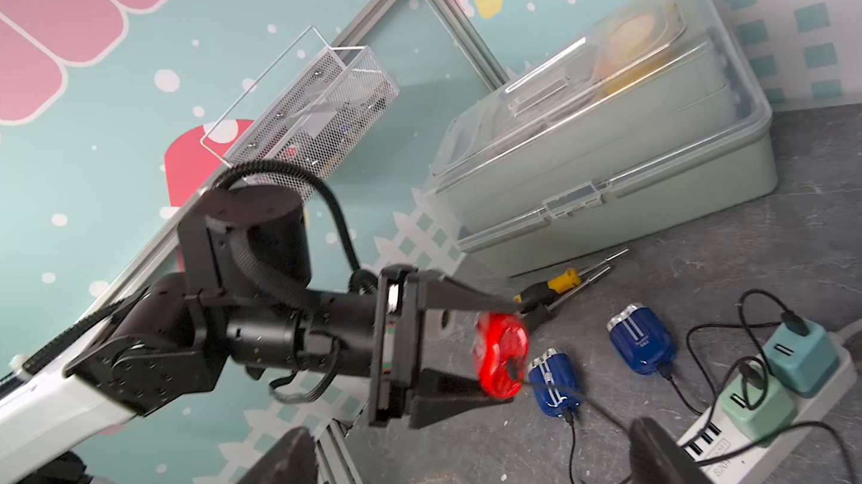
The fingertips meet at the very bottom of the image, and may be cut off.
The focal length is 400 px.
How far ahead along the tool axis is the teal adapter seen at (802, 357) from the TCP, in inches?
6.3 in
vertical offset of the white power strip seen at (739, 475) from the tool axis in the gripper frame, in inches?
down 8.2 in
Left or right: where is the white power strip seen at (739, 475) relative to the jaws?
right
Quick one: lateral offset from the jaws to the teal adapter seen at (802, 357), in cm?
right 24.2 cm
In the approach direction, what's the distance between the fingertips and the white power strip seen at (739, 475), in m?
0.138 m
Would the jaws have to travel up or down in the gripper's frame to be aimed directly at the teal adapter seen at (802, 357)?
down
